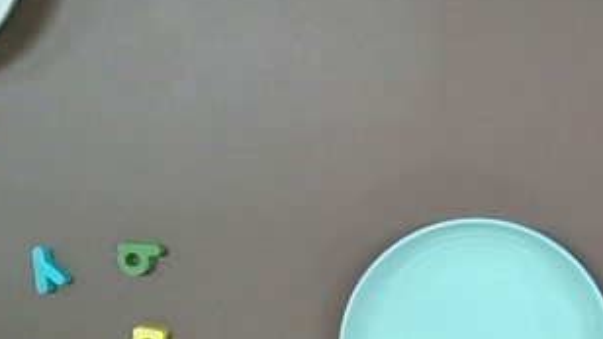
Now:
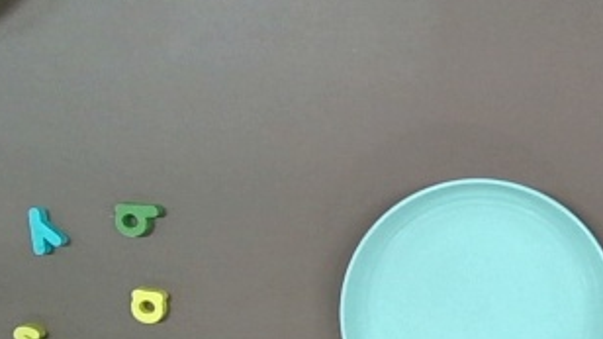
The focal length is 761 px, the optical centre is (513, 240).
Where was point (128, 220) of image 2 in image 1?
[130, 259]
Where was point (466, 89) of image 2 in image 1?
[464, 130]
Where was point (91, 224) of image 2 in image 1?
[94, 263]
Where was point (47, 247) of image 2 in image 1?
[50, 286]
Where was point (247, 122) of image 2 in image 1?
[249, 163]
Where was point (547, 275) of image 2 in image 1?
[543, 312]
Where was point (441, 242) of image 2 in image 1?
[439, 280]
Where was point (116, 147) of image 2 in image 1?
[120, 187]
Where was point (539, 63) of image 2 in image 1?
[535, 105]
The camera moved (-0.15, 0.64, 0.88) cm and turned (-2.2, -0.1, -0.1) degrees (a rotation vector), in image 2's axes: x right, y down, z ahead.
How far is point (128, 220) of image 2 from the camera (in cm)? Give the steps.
In image 1: (130, 259)
Lens distortion: small
With the camera's turn undone = (130, 259) rotated by (2.2, 0.1, 0.1) degrees = (132, 229)
Disparity in y = 229 − 220 = 9 px, too small to triangulate
Estimated depth ≈ 56.1 cm
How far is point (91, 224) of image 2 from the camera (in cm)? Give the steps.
In image 1: (94, 263)
Lens distortion: small
With the camera's turn undone = (94, 263) rotated by (2.2, 0.1, 0.1) degrees = (96, 233)
Disparity in y = 233 − 224 = 9 px, too small to triangulate
Estimated depth ≈ 56.2 cm
